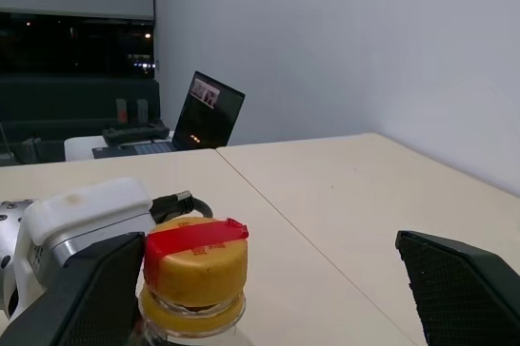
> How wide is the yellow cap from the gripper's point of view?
2.7 cm.
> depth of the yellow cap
9.2 cm.
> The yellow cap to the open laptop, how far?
88.7 cm.
